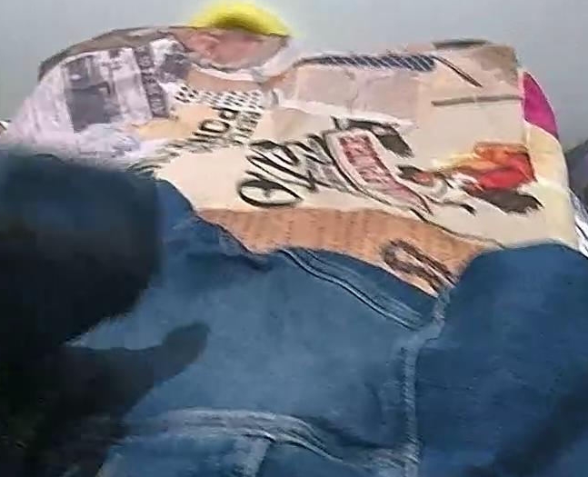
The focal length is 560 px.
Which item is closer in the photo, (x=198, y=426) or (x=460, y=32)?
(x=198, y=426)

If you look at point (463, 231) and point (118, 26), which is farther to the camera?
point (118, 26)

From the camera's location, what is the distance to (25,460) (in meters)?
0.257

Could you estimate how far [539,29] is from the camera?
1370 mm

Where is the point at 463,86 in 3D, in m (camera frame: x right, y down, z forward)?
(0.224, -0.217, 0.736)

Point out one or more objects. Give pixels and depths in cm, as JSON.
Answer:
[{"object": "bed", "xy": [380, 146], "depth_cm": 65.7}, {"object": "jeans", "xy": [325, 392], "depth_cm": 24.3}]

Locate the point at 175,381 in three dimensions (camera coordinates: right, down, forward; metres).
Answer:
(-0.062, 0.071, 0.278)

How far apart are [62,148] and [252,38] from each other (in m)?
0.355

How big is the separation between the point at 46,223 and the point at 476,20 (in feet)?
4.768

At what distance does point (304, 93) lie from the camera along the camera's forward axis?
73.4 centimetres

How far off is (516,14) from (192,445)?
4.851 ft

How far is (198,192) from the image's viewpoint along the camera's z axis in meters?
0.449

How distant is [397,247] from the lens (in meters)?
0.361

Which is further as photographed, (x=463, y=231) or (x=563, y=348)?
(x=463, y=231)

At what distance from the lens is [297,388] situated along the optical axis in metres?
0.250

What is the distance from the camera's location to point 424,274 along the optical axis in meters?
0.334

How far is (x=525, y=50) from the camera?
1.413 m

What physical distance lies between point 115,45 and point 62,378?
0.636 meters
